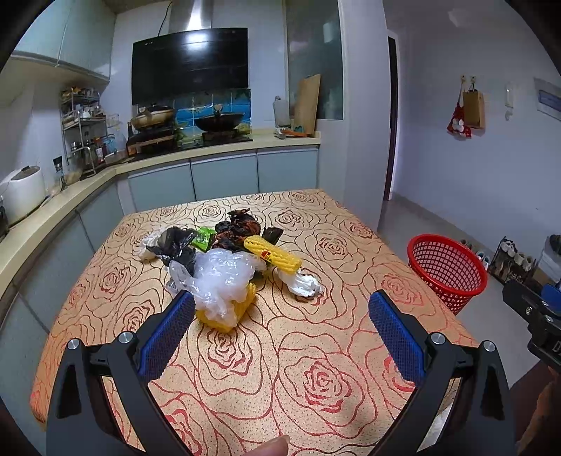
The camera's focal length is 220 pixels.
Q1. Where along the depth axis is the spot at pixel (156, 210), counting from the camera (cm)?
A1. In this image, the depth of the spot at pixel (156, 210) is roughly 58.4 cm.

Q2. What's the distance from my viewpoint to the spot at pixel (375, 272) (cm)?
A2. Measured from the camera, the spot at pixel (375, 272) is 33.7 cm away.

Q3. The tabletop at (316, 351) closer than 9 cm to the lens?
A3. no

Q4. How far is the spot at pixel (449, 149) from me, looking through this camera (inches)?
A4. The distance between the lens and the spot at pixel (449, 149) is 58.7 in.

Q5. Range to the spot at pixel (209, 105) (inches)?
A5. The spot at pixel (209, 105) has a depth from the camera of 53.4 in.

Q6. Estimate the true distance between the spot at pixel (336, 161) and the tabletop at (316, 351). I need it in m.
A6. The straight-line distance between the spot at pixel (336, 161) and the tabletop at (316, 351) is 1.068 m.

